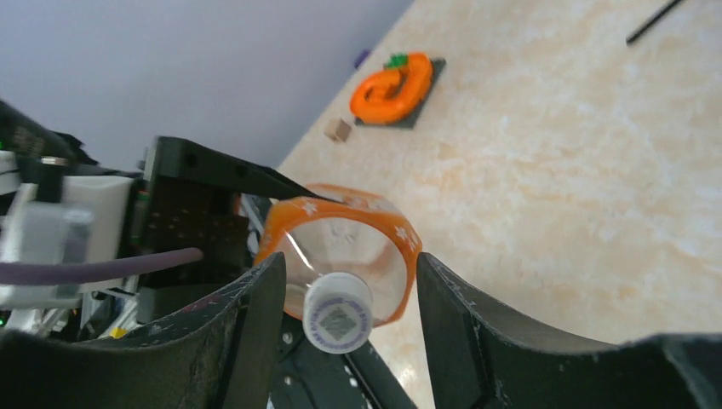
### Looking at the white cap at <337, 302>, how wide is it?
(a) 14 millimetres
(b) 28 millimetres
b

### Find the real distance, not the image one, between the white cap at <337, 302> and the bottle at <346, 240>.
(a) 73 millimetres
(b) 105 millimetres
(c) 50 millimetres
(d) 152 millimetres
c

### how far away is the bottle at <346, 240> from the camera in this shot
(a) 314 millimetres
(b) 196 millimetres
b

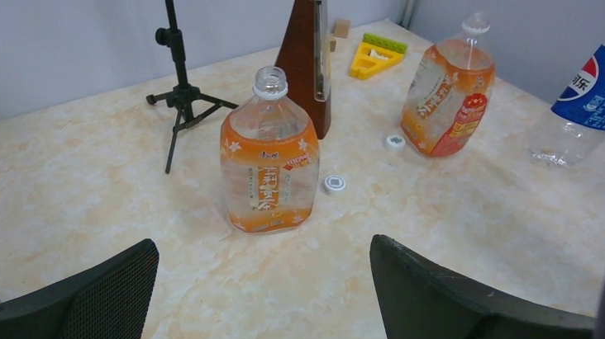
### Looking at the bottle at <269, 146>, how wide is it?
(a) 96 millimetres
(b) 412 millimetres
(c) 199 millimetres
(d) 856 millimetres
a

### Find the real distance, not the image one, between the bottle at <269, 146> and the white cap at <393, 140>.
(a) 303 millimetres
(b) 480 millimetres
a

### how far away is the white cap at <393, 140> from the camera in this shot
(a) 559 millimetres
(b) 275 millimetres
a

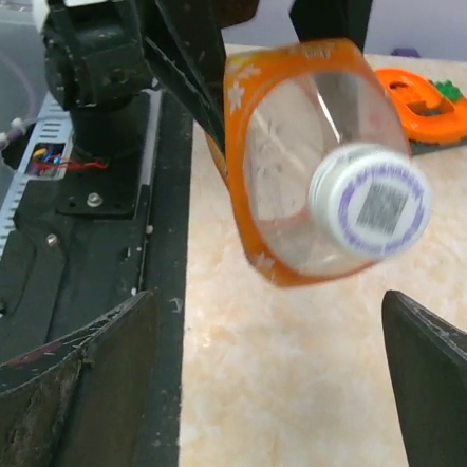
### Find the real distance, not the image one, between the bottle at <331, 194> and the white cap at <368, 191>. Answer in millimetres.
9 millimetres

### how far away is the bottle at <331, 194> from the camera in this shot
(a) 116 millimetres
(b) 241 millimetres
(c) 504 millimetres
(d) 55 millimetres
a

